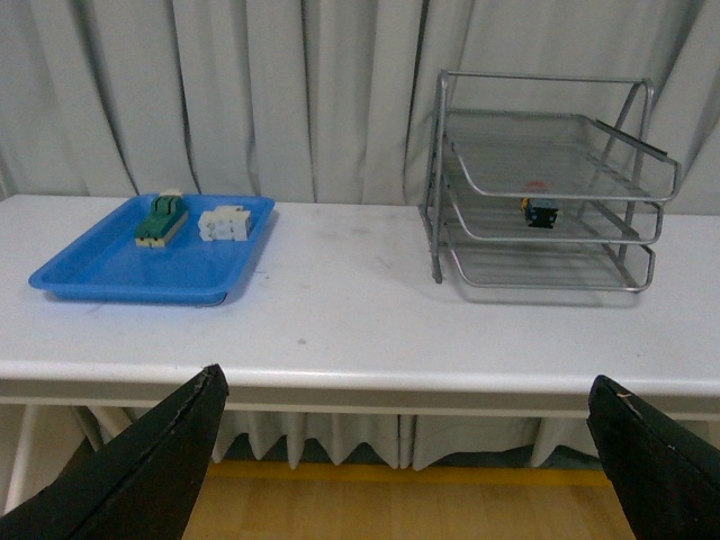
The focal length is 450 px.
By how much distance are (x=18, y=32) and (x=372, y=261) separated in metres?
0.667

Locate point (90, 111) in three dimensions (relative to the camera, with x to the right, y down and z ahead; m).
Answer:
(-0.459, -0.281, 0.758)

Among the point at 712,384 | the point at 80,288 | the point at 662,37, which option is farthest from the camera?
the point at 662,37

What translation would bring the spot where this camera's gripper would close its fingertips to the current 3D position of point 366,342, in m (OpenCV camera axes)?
(-0.002, 0.053, 0.408)

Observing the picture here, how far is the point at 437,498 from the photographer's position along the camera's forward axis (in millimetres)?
1143

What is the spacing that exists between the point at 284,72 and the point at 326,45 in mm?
80

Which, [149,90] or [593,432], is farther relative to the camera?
[149,90]

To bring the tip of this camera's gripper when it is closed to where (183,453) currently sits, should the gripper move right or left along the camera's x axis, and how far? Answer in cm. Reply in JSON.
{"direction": "left", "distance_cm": 4.1}

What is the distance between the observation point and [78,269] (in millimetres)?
625

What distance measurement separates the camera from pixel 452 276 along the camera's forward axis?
2.099 ft

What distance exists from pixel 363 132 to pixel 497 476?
0.966 metres

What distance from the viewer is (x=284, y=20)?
2.198 ft

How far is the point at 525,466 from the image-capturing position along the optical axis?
122.7 centimetres

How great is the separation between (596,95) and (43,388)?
84.2cm

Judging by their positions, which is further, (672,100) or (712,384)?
(672,100)

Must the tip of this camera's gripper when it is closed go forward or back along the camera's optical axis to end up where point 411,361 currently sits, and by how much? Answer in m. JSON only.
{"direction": "forward", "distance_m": 0.382}

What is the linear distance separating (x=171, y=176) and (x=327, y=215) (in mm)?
301

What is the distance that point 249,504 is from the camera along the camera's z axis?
1.125m

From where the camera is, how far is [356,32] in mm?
691

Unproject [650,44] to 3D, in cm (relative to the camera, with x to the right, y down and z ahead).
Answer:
(45.0, -35.9, 68.8)

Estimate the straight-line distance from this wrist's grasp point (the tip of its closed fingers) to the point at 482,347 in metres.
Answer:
0.431

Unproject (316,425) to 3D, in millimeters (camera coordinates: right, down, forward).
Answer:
(-109, 376, 1131)

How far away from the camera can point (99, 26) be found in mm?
689

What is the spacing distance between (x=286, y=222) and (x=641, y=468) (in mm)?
727

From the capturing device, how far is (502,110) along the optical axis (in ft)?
2.299

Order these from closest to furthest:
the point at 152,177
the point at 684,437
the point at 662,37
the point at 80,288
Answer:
the point at 684,437, the point at 80,288, the point at 662,37, the point at 152,177

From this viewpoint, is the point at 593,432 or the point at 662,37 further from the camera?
the point at 662,37
